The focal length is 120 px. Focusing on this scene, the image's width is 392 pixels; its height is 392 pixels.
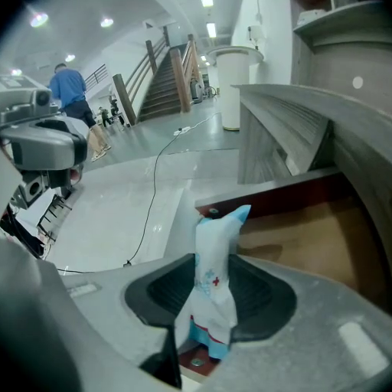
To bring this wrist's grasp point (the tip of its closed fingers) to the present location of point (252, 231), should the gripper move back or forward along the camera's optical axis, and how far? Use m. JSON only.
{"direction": "forward", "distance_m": 0.037}

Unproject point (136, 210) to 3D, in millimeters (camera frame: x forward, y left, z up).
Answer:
(1037, 556, -130)

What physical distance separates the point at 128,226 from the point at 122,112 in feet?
9.632

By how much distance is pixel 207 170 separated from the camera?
1018 mm

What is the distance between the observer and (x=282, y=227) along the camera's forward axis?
11.9 centimetres

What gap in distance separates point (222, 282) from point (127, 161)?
1316mm

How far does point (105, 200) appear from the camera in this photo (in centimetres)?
124.9

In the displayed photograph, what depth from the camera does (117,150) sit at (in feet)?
4.671

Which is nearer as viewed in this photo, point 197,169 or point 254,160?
point 254,160

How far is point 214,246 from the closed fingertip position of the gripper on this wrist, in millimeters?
14

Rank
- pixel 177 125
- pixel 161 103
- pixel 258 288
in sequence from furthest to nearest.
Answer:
pixel 161 103, pixel 177 125, pixel 258 288

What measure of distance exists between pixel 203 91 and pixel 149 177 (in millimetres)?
3556

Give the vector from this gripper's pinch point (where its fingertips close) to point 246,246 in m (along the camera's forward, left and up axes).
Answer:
(0.031, -0.059, -0.015)

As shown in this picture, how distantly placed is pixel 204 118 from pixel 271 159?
1.304 metres

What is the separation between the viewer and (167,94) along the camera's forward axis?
89.08 inches

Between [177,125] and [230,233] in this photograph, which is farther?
[177,125]

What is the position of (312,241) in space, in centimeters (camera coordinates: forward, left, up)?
(8.8, -13.0, -5.3)

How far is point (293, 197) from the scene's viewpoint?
0.100 metres

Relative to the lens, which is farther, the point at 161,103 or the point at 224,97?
the point at 161,103

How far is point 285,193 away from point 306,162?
0.134ft

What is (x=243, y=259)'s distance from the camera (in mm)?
88

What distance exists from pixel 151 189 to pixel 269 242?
1182 millimetres

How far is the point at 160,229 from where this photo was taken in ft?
2.834

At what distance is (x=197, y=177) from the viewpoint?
3.580 feet

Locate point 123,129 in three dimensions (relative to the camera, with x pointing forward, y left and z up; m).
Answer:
(2.360, 1.756, 1.553)

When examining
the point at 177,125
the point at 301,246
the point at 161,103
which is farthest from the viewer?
the point at 161,103

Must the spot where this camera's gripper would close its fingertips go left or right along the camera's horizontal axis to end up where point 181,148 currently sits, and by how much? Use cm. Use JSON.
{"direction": "left", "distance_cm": 13.9}
